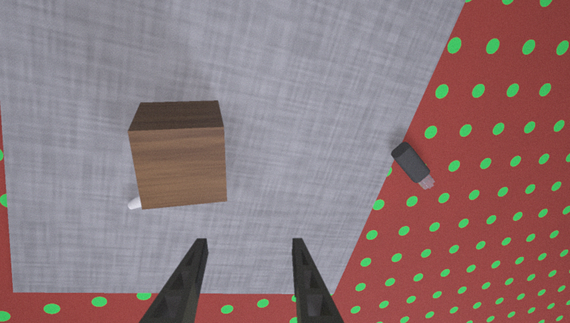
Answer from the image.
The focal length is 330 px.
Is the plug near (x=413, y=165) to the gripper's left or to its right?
right
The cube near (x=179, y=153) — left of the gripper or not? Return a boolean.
true
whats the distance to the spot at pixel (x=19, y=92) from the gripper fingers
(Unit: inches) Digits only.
6.7
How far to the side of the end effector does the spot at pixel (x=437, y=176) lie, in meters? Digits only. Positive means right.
+0.167
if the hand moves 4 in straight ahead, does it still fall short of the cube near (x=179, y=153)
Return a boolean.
false
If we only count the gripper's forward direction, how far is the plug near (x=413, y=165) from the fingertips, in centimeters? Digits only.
12.3
